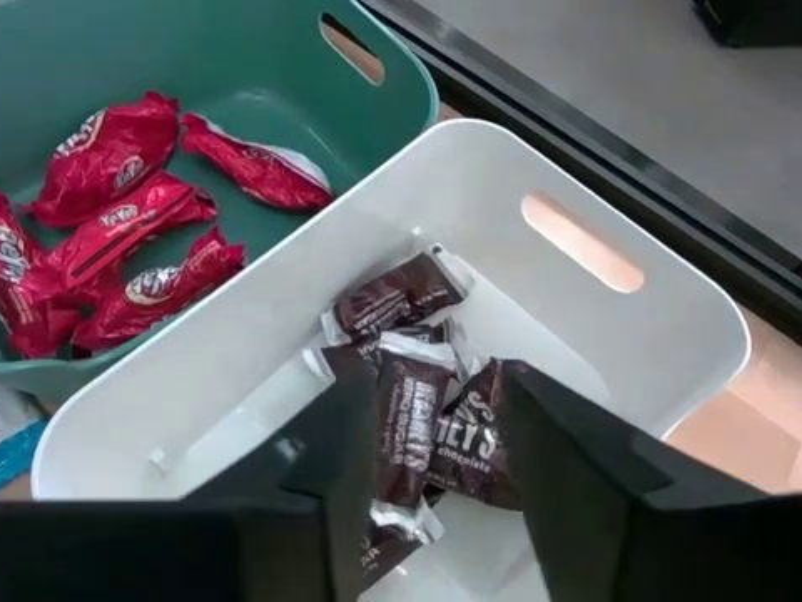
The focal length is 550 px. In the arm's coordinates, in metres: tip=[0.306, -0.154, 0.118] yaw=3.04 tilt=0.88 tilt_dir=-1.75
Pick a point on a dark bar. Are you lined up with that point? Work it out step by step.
Dark bar: pixel (406, 418)
Where the gripper would land if lowered vertically: (405, 483)
Offset right in the image ~ 0.001 m
Offset up in the image ~ 0.024 m
Image right, in the arm's axes = (cos(yaw), sin(yaw)) = (cos(3.04), sin(3.04)) = (-0.995, 0.101)
Image up, in the arm's axes = (-sin(yaw), cos(yaw)) = (-0.101, -0.995)
Move = offset right * image right + offset up * image up = 0.001 * (-0.995, 0.101) + 0.024 * (-0.101, -0.995) = (-0.003, -0.024) m
Goal = tip + move = (0.306, -0.154) + (-0.003, -0.024) = (0.303, -0.178) m
Distance to move = sqrt((-0.003)**2 + (-0.024)**2) = 0.024 m
Lined up (within 0.02 m)? 0.024 >= 0.02, so no
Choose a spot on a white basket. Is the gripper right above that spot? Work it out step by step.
White basket: pixel (620, 251)
Where the gripper would land if lowered vertically: (405, 483)
Offset right in the image ~ 0.080 m
Offset up in the image ~ 0.083 m
Image right, in the arm's axes = (cos(yaw), sin(yaw)) = (cos(3.04), sin(3.04)) = (-0.995, 0.101)
Image up, in the arm's axes = (-sin(yaw), cos(yaw)) = (-0.101, -0.995)
Move = offset right * image right + offset up * image up = 0.080 * (-0.995, 0.101) + 0.083 * (-0.101, -0.995) = (-0.088, -0.075) m
Goal = tip + move = (0.306, -0.154) + (-0.088, -0.075) = (0.218, -0.229) m
Distance to move = sqrt((-0.088)**2 + (-0.075)**2) = 0.116 m
Lined up (within 0.02 m)? 0.116 >= 0.02, so no
